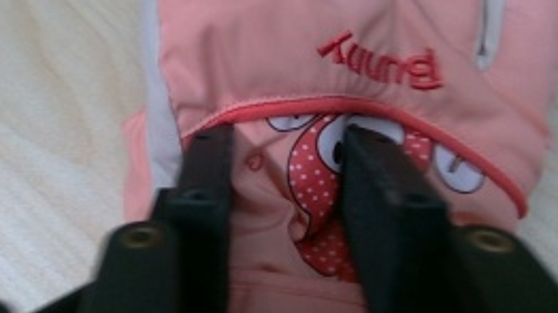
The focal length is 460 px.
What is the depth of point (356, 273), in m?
0.09
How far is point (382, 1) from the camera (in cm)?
9.7
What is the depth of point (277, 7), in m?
0.10
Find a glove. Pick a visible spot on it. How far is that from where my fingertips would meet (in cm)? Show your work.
Where the fingertips would meet: pixel (278, 165), depth ≈ 11.2 cm
Glove: pixel (341, 11), depth ≈ 9.5 cm
Forward = object depth − fingertip depth = 9.5 − 11.2 = -1.7 cm
Right of the fingertips ≈ 1.2 cm
Down from the fingertips ≈ -3.3 cm
Distance = √(forward² + right² + down²) = √((-1.7)² + 1.2² + (-3.3)²) = 3.9 cm
